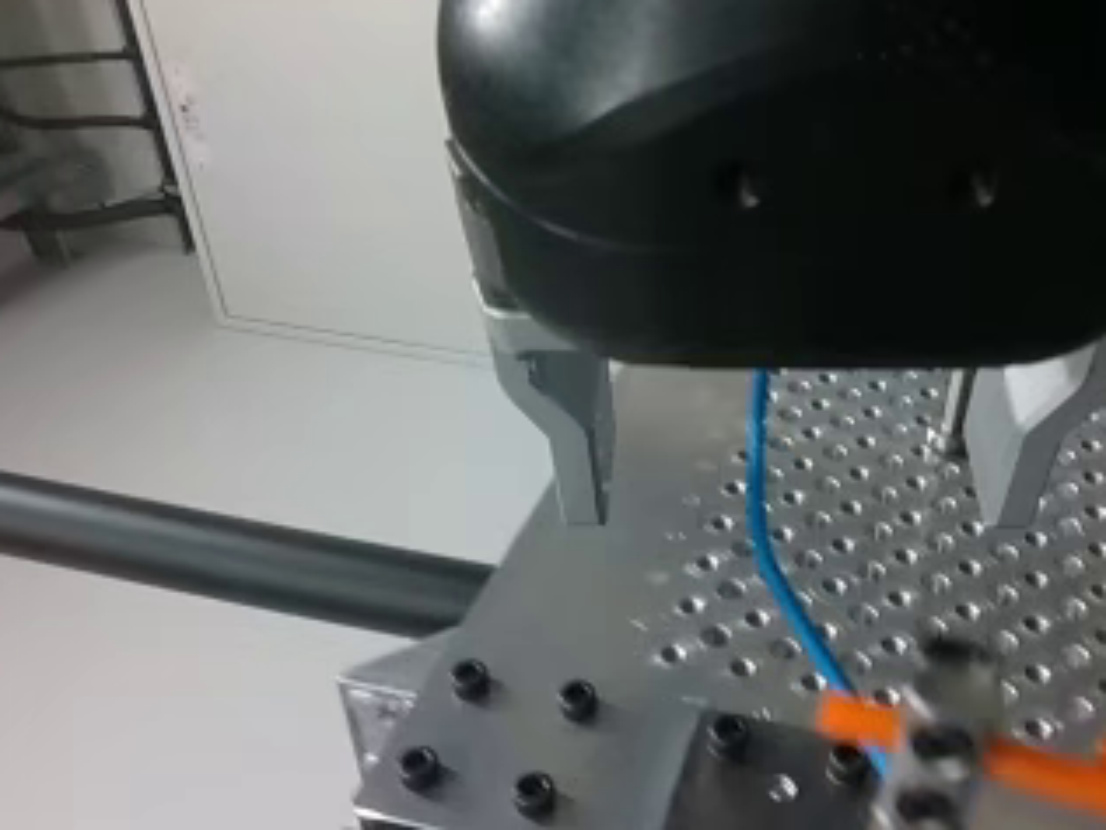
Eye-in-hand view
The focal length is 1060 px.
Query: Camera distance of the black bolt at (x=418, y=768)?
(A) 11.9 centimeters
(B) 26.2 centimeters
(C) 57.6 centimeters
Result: (B)
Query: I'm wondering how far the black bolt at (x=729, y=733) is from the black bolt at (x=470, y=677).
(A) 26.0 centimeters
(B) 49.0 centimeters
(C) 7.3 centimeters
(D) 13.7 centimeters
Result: (C)
